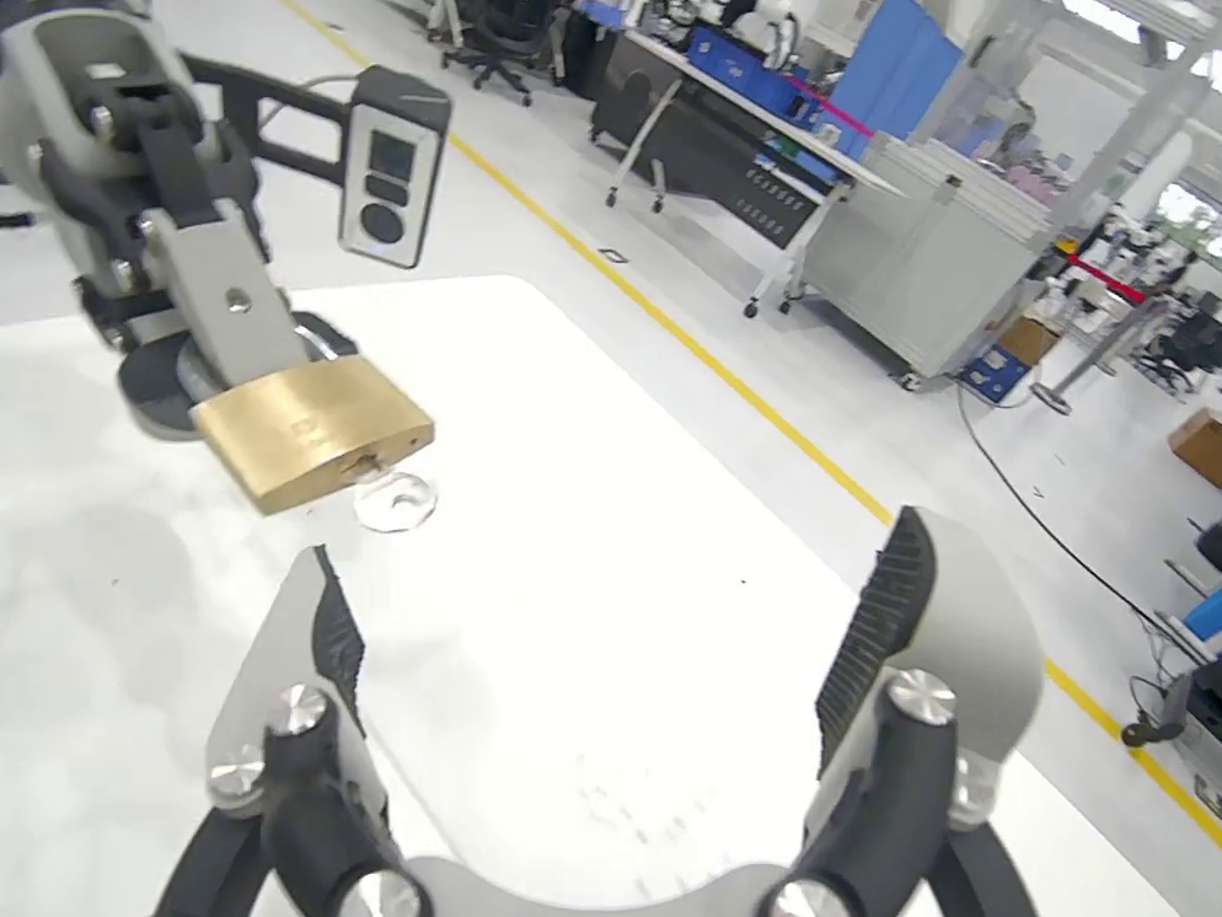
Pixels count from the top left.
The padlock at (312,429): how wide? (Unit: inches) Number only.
1.9
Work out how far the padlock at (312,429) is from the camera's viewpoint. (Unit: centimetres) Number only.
14.1
